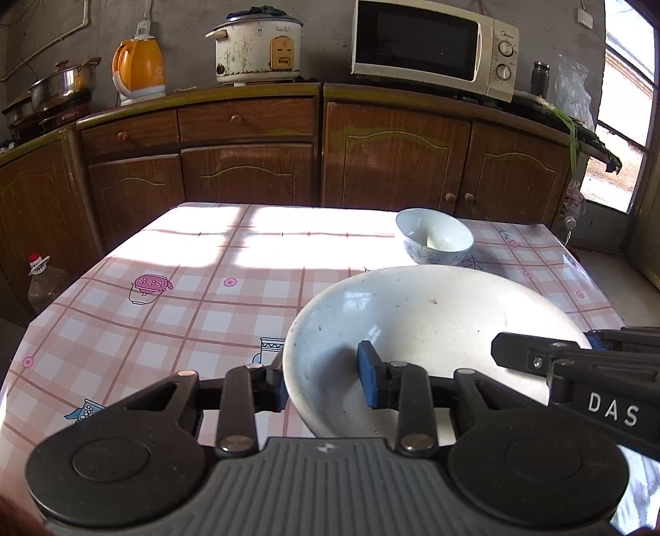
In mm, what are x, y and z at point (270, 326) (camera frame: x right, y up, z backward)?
(-70, -54, -364)

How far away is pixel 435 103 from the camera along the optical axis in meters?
0.62

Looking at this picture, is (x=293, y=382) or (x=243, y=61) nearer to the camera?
(x=293, y=382)

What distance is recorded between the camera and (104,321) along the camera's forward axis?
33.0cm

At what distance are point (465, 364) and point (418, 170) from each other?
67.6 cm

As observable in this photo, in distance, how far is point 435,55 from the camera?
23.68 inches

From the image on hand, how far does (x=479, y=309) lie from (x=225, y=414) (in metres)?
0.16

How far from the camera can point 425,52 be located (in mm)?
600

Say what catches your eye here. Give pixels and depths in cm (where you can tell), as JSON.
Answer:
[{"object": "kettle", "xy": [137, 71], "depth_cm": 63.9}, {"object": "large white bowl", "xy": [433, 326], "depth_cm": 18.1}, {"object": "pink checked cloth", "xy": [173, 305], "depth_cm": 37.6}, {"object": "rice cooker", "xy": [258, 49], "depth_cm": 65.6}, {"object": "microwave", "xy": [433, 45], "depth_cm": 58.4}, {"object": "oil bottle", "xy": [43, 280]}]

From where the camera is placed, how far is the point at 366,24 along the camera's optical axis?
1.857 feet

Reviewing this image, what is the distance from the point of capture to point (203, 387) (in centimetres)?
9.2

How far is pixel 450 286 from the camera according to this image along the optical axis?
0.18m

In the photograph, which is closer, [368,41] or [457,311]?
[457,311]

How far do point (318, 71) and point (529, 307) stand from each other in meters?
1.15

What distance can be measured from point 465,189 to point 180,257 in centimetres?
71.3

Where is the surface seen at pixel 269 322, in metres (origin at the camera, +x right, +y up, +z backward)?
(-0.072, -0.050, -0.369)

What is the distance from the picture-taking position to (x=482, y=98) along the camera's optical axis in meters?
0.68

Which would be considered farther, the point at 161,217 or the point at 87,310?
the point at 161,217
